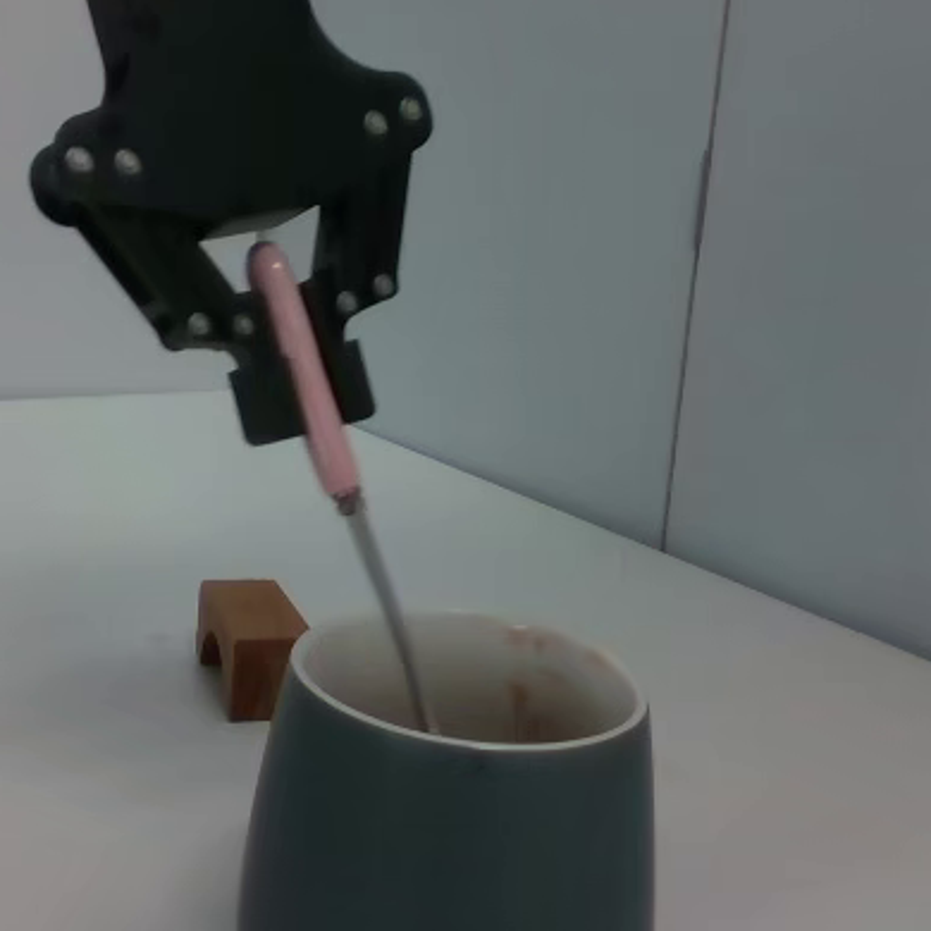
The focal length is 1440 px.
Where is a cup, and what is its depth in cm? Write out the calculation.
Location: (509, 817)
Edge pixels: (261, 772), (650, 772)
Apparent size = 650 - 261 = 389 px
Actual size ≈ 8.2 cm
Distance = focal length · actual size / apparent size = 1440 · 8.2 / 389 = 30.4 cm
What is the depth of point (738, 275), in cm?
68.6
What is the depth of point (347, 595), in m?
0.621
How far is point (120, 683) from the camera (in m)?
0.506
